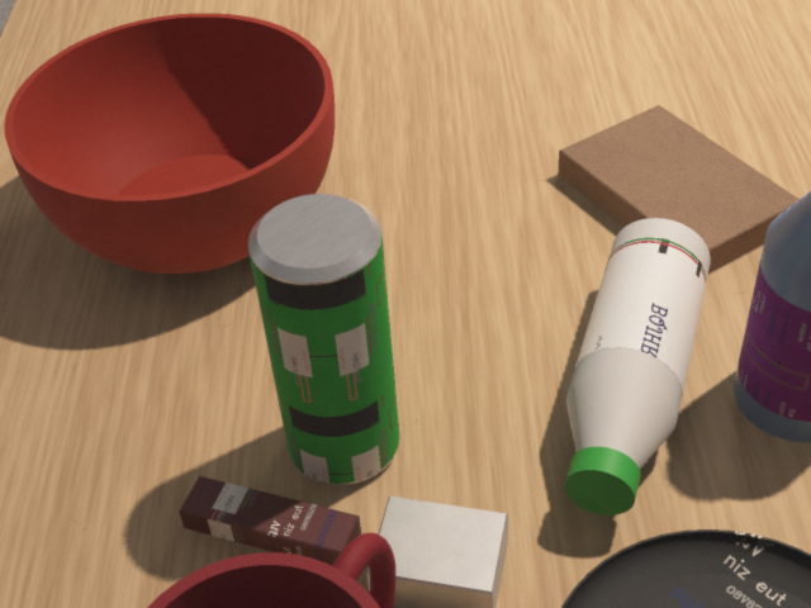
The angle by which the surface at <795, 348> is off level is 90°.
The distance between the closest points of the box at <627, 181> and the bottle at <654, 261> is 1.1 centimetres.
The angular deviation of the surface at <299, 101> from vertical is 18°.
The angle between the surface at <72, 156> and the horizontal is 62°.
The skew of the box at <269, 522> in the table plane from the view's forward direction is 68°.
